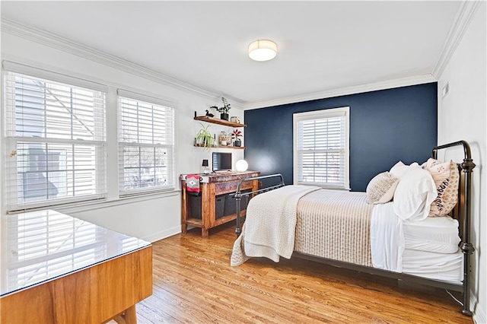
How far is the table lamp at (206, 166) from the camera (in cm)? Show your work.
Endpoints: (204, 159), (207, 174)
True size ≈ 27.2 cm
Size in pixels = √((207 - 204)² + (174 - 159)²) = 15 px
Focal length ≈ 230 px
Depth = focal length · true size / size in pixels = 230 · 27.2 / 15 = 417.1 cm
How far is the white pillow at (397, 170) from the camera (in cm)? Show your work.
Endpoints: (403, 162), (392, 176)
True size ≈ 20.2 cm
Size in pixels = √((403 - 392)² + (176 - 162)²) = 18 px
Depth = focal length · true size / size in pixels = 230 · 20.2 / 18 = 258.1 cm
